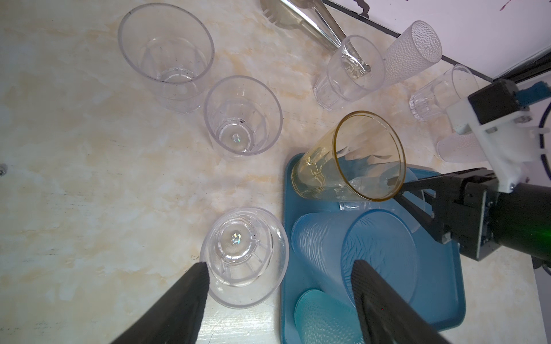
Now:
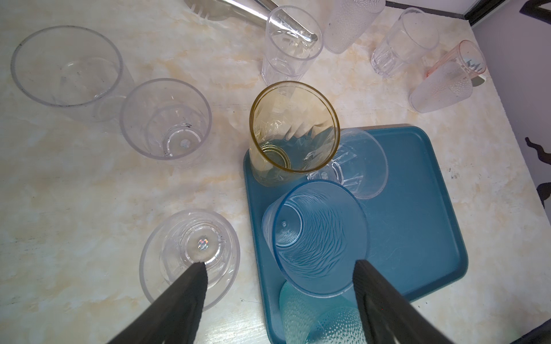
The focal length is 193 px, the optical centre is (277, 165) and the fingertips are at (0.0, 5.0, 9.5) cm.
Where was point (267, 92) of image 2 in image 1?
[350, 116]
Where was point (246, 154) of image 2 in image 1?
[290, 162]
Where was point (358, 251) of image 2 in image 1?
[401, 285]
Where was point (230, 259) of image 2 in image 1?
[268, 260]
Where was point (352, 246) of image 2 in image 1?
[393, 277]
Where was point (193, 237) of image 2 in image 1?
[227, 230]
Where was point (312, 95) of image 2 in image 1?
[384, 129]
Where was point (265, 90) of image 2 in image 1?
[349, 115]
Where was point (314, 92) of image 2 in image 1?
[386, 126]
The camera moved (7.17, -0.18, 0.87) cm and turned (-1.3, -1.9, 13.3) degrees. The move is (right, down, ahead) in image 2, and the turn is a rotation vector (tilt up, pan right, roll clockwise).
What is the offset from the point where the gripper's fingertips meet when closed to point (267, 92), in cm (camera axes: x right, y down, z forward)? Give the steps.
In image 1: (350, 116)
Lens distortion: small
With the camera's turn undone = (350, 116) rotated by (1.3, 1.9, -13.3) degrees = (344, 94)
Disparity in x = 344 − 267 = 77 px
Pixels from centre = 344 − 277 = 67 px
Depth = (focal length × move right − pixels from centre × move ahead) ÷ disparity = (193 × 7.17 − 67 × 0.87) ÷ 77 = (1383.81 − 58.29) ÷ 77 = 1325.52 ÷ 77 = 17.2 cm
Right of the camera ≈ -0.9 cm
Down from the camera ≈ -6.0 cm
From the fingertips = (right, down, depth) − fingertips = (-0.9, -6.0, 17.2) − (0.0, 5.0, 9.5) = (-0.9, -11.0, 7.7) cm
Is that point where the fingertips would close? no
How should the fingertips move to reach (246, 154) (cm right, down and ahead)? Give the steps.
In image 1: (290, 162)
Lens distortion: small
With the camera's turn undone = (290, 162) rotated by (1.3, 1.9, -13.3) degrees = (295, 154)
Disparity in x = 295 − 246 = 49 px
Pixels from centre = 295 − 277 = 18 px
Depth = (focal length × move right − pixels from centre × move ahead) ÷ disparity = (193 × 7.17 − 18 × 0.87) ÷ 49 = (1383.81 − 15.66) ÷ 49 = 1368.15 ÷ 49 = 27.9 cm
Right of the camera ≈ -4.6 cm
Down from the camera ≈ -1.5 cm
From the fingertips = (right, down, depth) − fingertips = (-4.6, -1.5, 27.9) − (0.0, 5.0, 9.5) = (-4.6, -6.5, 18.4) cm
Is that point where the fingertips would close? no
